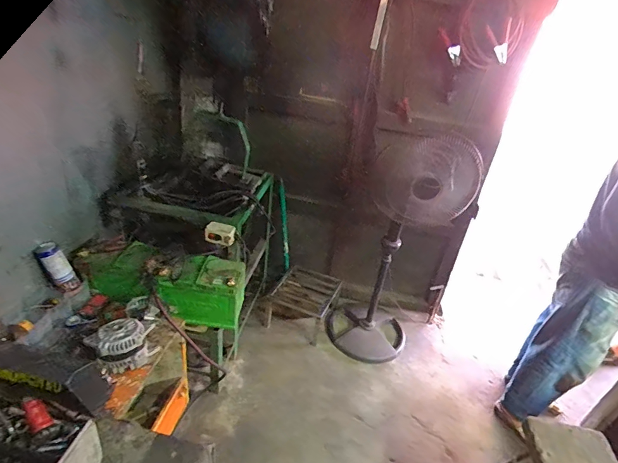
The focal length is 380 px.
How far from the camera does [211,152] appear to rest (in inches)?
81.58

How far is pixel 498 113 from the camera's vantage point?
1.669 metres

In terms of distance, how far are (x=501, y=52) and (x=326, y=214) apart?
1.102 m

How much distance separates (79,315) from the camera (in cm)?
136.0

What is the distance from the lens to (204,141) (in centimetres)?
193.3

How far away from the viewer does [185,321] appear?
58.65 inches

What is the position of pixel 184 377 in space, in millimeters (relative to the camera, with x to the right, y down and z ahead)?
(-500, 589, 1547)

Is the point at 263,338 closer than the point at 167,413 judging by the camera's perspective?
No

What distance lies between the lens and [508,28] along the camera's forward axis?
1.437 m

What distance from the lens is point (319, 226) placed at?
2164 millimetres

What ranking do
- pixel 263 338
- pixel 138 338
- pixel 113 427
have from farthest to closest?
pixel 263 338
pixel 138 338
pixel 113 427

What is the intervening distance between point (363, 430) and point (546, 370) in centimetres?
80.5

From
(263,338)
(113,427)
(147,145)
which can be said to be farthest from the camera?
(263,338)

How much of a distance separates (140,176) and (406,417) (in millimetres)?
1564

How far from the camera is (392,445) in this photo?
5.446ft

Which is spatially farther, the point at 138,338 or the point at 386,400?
the point at 386,400

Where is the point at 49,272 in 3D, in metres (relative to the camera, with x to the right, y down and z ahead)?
(-0.870, 0.139, 1.292)

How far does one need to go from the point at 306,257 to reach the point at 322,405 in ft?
2.579

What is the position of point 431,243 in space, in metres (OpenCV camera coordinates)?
(0.643, 0.061, 2.018)

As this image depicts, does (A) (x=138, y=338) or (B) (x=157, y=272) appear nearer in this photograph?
(A) (x=138, y=338)

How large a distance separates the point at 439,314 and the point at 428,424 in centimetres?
80.3

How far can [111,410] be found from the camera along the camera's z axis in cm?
110.6

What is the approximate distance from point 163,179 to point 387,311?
1.442 metres
